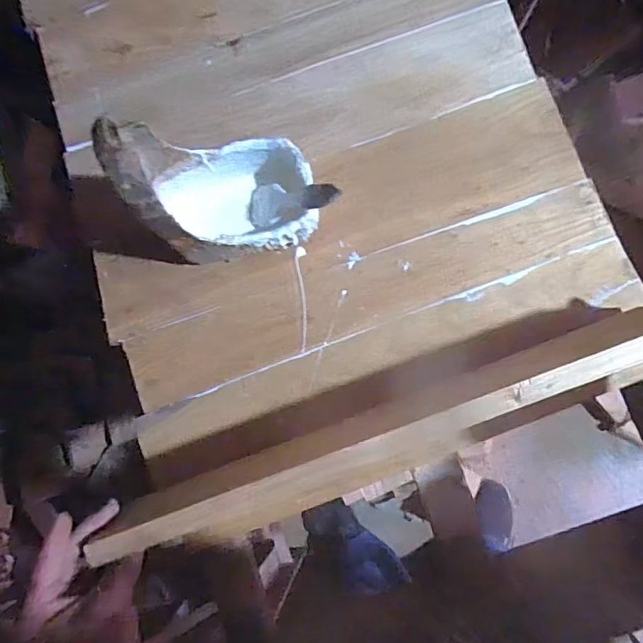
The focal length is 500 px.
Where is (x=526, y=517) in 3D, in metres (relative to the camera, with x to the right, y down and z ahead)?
(0.498, 0.476, 1.215)

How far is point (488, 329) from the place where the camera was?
1.776ft

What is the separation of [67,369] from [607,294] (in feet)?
4.174

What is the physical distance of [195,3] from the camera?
2.015 ft

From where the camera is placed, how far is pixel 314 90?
0.607 m

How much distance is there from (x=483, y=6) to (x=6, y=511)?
1.436 meters

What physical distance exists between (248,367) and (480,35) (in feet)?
1.521

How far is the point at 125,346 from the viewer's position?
564mm

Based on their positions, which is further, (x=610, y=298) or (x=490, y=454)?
(x=490, y=454)

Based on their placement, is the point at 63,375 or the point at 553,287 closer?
the point at 553,287

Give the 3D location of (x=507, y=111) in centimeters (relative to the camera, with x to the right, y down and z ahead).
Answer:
(21.0, -23.7, 56.5)

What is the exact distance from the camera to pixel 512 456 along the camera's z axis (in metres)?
1.233

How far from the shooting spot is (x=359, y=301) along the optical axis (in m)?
0.551

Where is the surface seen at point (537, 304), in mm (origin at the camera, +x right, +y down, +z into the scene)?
(233, -18, 538)

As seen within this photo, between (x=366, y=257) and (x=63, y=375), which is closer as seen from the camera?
(x=366, y=257)

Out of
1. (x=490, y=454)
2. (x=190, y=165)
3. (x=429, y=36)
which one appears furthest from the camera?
(x=490, y=454)

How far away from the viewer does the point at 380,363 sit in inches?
21.40

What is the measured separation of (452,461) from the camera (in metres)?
0.544

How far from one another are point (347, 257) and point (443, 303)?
117mm

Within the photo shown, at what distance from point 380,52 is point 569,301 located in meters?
0.363

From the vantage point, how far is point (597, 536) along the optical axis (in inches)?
24.12

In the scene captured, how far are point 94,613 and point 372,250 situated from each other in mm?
418

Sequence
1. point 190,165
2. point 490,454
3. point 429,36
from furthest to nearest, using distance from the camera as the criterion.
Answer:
point 490,454, point 429,36, point 190,165
